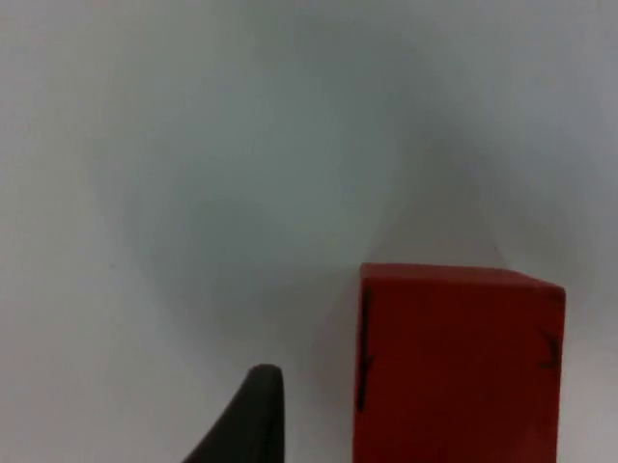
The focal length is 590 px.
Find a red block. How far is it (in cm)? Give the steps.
Pixel: (460, 342)
Opposite edges: (358, 362), (560, 370)
Apparent size = sqrt((560 - 358)**2 + (370 - 362)**2) = 202 px
Actual size ~ 5.0 cm
Depth = focal length * actual size / apparent size = 590 * 5.0 / 202 = 14.6 cm
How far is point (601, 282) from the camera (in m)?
0.199
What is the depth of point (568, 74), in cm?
20.2
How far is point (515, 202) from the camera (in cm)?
20.3
